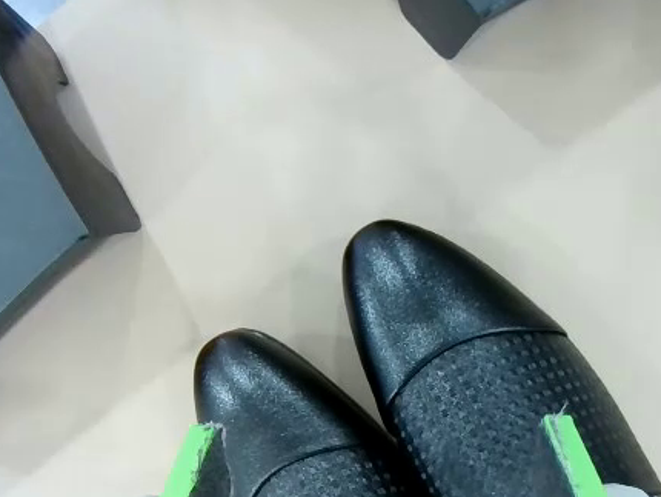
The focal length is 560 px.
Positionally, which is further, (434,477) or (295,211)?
(295,211)

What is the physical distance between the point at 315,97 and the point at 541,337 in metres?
0.162

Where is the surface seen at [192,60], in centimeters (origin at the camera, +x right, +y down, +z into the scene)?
(-7.9, -10.6, 29.9)

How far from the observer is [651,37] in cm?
25.0

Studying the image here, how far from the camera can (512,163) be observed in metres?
0.253

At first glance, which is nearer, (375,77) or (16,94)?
(16,94)

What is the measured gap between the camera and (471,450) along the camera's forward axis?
18.0 centimetres

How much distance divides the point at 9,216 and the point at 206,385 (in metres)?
0.118

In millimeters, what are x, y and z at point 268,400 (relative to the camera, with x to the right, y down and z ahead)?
(-25, 60, 216)

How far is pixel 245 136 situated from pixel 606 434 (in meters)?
0.218

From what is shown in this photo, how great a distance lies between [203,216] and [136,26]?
13.7 centimetres

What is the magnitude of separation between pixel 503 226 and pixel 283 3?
173mm

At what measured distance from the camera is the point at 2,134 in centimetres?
22.3

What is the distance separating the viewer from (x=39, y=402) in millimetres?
282

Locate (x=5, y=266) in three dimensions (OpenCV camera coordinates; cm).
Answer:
(-14.8, 0.6, 22.4)

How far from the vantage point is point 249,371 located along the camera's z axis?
0.222 meters

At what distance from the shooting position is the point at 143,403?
26.9 centimetres

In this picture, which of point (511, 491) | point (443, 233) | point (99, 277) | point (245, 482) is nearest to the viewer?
point (511, 491)

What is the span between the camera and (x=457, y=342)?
20.0 cm

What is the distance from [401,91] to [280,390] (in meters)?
0.155

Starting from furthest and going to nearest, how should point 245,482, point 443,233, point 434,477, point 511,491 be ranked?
1. point 443,233
2. point 245,482
3. point 434,477
4. point 511,491

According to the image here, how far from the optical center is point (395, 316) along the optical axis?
0.685ft
